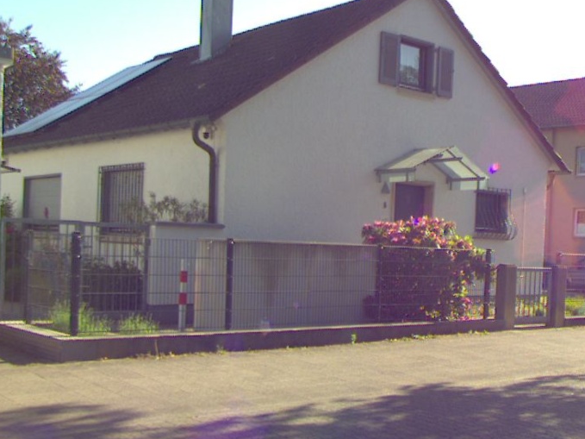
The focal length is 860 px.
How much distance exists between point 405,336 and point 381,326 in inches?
15.1

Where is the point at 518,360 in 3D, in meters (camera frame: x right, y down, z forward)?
(2.76, 1.64, 10.24)

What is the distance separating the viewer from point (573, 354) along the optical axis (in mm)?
10593

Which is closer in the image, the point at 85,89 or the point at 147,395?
the point at 147,395

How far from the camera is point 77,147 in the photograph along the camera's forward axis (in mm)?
17934

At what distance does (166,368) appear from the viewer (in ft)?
28.3

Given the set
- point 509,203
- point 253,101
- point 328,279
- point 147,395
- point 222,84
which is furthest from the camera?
point 509,203

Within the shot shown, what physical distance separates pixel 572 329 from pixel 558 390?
5.61 metres

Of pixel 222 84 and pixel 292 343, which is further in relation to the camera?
pixel 222 84

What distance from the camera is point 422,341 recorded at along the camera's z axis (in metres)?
11.3

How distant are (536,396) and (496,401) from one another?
2.09ft

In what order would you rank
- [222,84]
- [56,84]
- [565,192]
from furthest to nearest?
[56,84] → [565,192] → [222,84]

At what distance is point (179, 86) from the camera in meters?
16.9

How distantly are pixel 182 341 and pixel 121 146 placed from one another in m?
7.50

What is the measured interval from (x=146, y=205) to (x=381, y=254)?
3589mm

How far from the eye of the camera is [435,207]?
16510 millimetres

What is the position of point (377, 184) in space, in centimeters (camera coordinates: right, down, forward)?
(156, -61, 1557)

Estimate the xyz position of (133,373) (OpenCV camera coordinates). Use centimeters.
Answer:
(-151, 143, 823)

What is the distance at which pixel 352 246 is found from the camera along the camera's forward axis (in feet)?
41.3

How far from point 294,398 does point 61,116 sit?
13.9 metres

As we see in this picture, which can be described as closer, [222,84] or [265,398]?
[265,398]

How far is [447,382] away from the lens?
27.8 feet

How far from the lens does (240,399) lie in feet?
24.0
